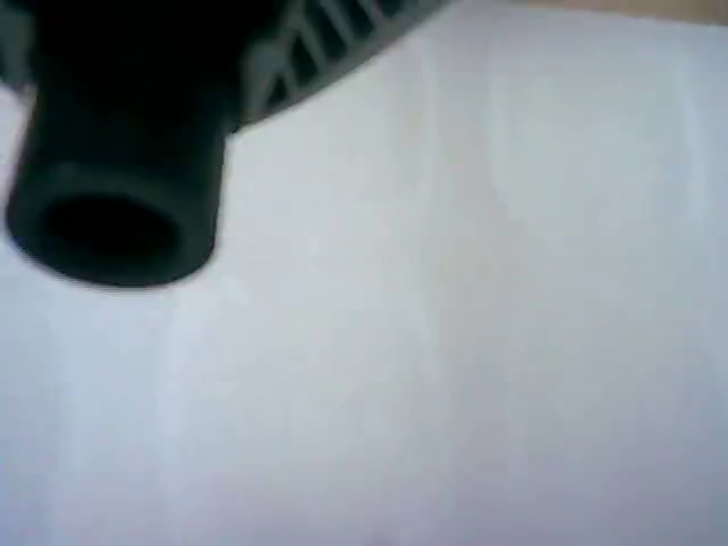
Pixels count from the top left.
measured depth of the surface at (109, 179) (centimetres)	6.3
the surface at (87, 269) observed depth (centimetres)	7.5
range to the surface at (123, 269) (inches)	3.0
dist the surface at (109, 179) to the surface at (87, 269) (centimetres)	1.9
